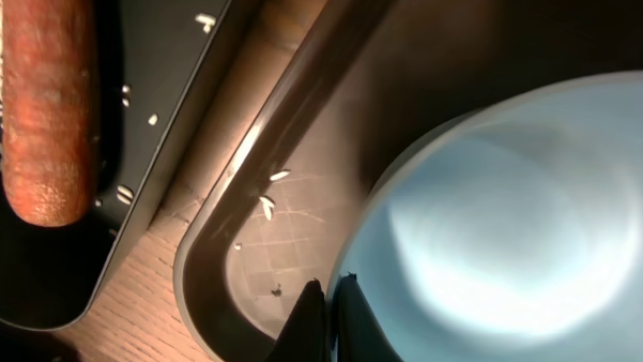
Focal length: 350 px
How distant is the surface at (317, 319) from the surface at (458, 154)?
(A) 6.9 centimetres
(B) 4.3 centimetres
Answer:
A
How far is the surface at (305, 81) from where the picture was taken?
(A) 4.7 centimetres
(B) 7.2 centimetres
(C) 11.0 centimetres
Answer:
C
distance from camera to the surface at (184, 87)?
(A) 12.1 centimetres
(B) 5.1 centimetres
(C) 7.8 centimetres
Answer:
A
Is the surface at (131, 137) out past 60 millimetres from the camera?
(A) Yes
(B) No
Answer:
A
